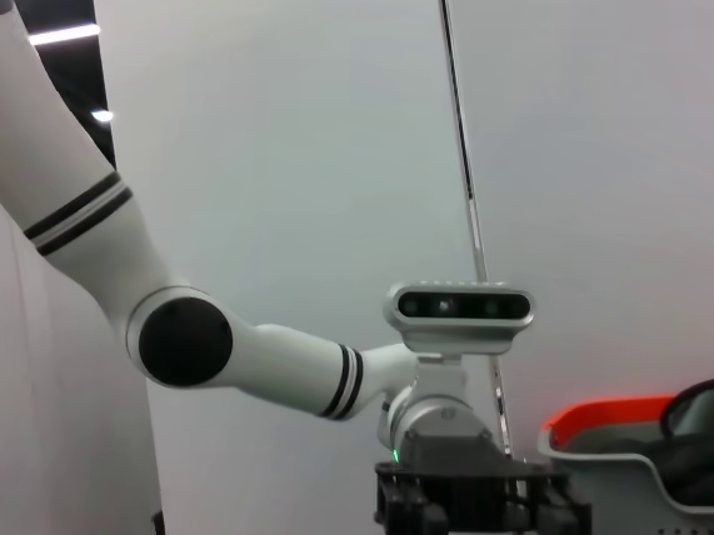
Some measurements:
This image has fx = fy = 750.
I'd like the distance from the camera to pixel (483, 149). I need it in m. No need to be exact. 0.76 m.
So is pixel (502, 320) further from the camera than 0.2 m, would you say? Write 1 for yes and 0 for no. 1
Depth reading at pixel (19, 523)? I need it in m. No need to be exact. 2.17 m.
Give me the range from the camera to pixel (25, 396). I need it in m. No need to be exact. 2.26 m.
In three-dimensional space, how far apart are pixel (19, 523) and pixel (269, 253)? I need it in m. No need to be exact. 1.77 m.
